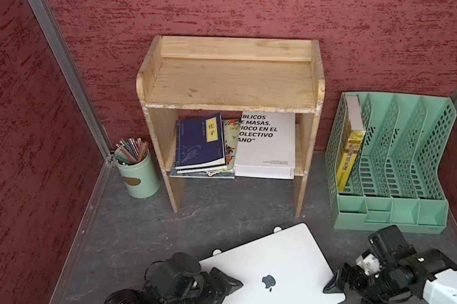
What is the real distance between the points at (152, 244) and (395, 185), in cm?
81.7
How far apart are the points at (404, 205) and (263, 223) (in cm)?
42.7
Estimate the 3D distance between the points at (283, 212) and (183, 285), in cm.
55.7
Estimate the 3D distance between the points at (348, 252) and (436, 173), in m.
0.389
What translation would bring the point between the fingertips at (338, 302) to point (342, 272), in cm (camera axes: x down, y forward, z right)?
-8.6, -5.5, -0.4
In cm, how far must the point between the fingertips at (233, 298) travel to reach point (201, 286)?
10.3
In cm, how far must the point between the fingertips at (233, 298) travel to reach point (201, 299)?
11.6
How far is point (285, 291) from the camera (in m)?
0.770
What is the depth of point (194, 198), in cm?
110.0
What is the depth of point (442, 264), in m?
0.574
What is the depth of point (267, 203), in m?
1.093
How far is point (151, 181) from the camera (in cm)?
105.8
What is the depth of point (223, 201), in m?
1.098
